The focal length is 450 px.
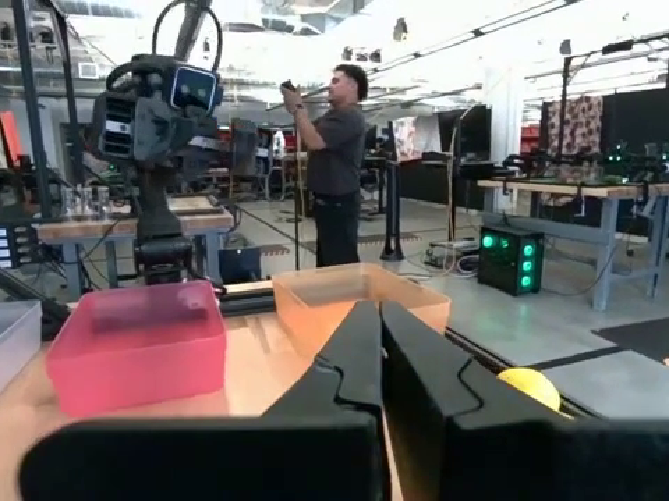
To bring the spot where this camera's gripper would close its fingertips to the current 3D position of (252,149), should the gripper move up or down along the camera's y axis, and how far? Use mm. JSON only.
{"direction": "up", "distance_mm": 123}

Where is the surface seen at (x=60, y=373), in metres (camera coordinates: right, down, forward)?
(-0.273, 0.123, 0.447)

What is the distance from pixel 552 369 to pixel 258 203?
3.635 m

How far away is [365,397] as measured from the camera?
0.209 ft

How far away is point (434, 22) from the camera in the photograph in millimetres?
4762

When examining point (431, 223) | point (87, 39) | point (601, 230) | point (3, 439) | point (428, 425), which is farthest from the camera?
point (431, 223)

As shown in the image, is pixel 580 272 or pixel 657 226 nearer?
pixel 657 226

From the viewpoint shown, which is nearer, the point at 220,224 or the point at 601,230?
the point at 220,224

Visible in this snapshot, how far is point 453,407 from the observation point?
0.061 metres

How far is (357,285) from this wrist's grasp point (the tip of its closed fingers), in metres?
0.701

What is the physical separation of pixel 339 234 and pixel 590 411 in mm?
1987

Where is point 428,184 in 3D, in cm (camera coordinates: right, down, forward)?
(106.6, -75.2, 516.7)

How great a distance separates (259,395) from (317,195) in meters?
1.917

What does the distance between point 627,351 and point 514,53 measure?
3.437 metres

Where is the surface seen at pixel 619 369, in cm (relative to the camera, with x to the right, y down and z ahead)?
(139.7, 58.4, 222.8)

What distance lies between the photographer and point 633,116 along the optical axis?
12.013ft

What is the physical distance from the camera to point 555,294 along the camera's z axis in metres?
3.336

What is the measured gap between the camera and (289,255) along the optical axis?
3563mm

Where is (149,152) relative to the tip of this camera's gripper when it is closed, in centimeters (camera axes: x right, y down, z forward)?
(-18.1, -11.0, 31.1)

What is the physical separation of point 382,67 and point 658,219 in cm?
307.6

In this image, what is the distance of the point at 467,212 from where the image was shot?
4.666 metres

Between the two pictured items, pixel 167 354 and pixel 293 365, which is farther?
pixel 293 365

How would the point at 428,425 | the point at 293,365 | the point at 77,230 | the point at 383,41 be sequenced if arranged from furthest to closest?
the point at 383,41 > the point at 77,230 > the point at 293,365 > the point at 428,425

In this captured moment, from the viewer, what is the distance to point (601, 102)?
3744mm

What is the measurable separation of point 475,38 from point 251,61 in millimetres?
2343

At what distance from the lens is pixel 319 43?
482.3cm

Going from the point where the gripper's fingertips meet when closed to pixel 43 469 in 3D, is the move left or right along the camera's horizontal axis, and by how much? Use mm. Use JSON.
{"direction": "left", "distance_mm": 33}
